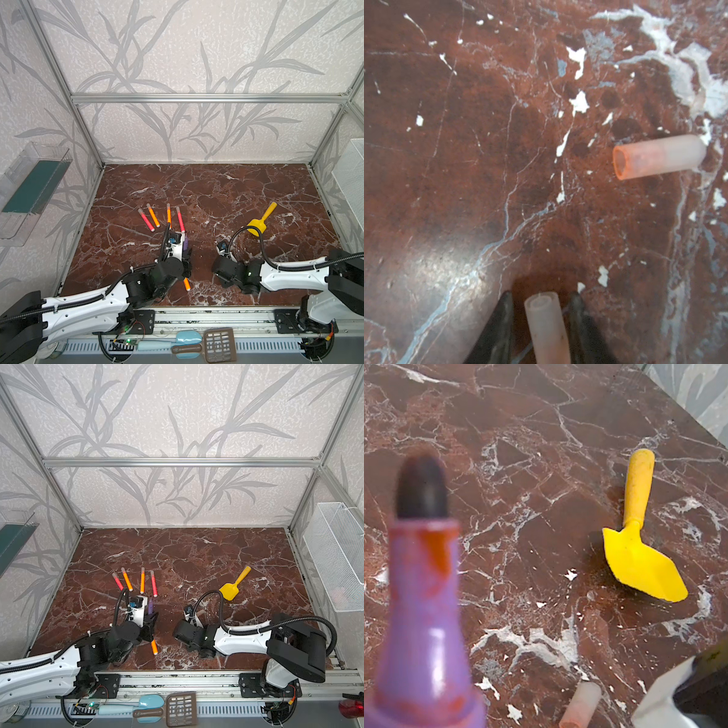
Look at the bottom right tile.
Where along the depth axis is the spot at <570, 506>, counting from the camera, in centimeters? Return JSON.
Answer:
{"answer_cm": 44.4}
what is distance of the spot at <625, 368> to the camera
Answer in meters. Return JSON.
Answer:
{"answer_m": 0.782}
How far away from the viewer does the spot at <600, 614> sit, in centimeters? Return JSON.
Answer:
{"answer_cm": 35.5}
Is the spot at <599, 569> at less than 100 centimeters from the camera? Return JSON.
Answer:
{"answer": true}
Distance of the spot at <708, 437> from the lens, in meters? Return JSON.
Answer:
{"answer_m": 0.720}
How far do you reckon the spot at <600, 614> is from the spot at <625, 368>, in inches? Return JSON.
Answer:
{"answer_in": 20.9}
